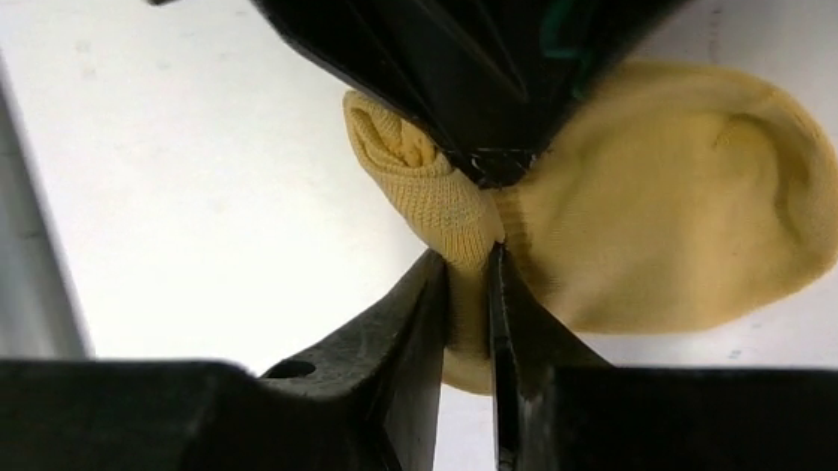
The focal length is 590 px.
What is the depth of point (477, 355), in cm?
14.4
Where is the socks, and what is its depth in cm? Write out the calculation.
Pixel: (680, 208)
Edges: (423, 240), (819, 124)
Apparent span = sqrt((819 - 423)^2 + (240 - 124)^2) = 413 px
True span: about 9.5 cm
Depth = focal length * true span / apparent span = 590 * 9.5 / 413 = 13.6 cm
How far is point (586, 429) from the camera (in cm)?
3.2
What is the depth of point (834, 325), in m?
0.150
